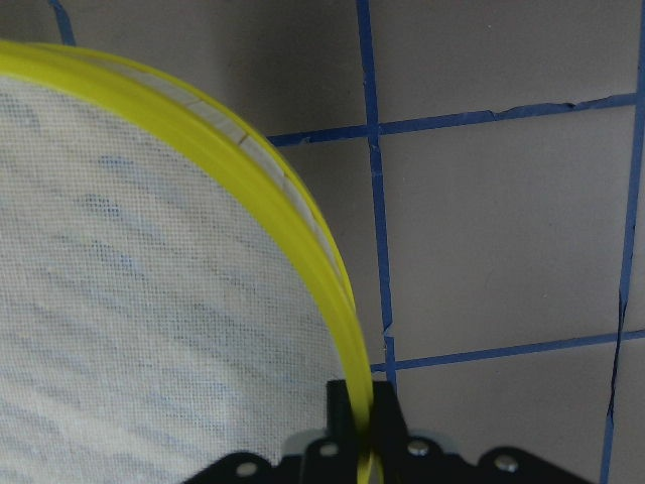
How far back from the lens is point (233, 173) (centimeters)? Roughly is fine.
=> It's roughly 11 cm from the lens.
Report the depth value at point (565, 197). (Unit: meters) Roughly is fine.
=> The camera is 0.43 m from point (565, 197).
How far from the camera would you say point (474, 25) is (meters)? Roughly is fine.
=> It's roughly 0.38 m from the lens.
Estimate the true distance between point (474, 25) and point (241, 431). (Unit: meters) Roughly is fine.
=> Roughly 0.36 m in a straight line.
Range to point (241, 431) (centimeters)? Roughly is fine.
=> Roughly 17 cm.
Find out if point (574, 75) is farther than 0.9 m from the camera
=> No
